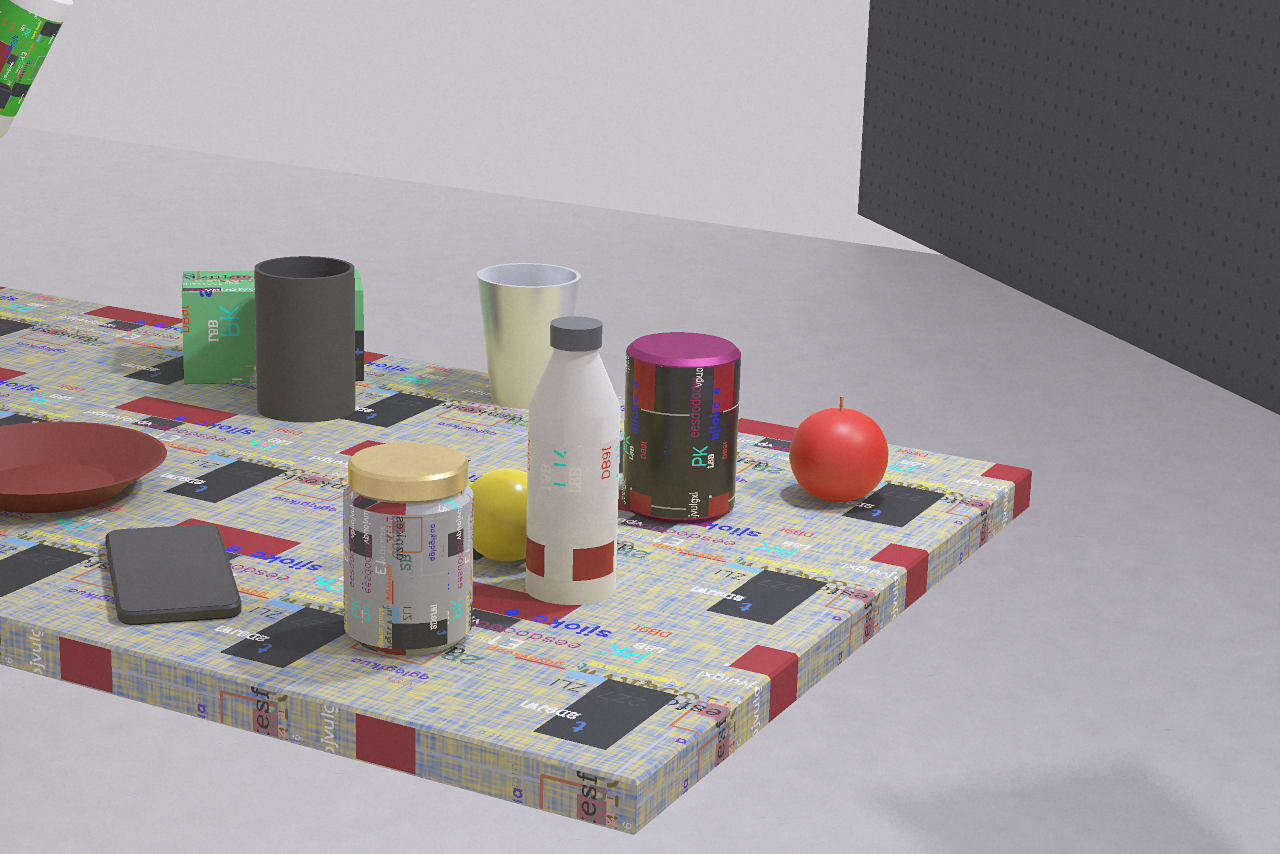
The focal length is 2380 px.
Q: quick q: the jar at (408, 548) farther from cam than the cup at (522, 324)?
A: No.
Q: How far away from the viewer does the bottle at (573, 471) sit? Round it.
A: 1.4m.
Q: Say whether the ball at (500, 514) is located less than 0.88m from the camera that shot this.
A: No.
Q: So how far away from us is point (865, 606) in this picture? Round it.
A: 1.4m.
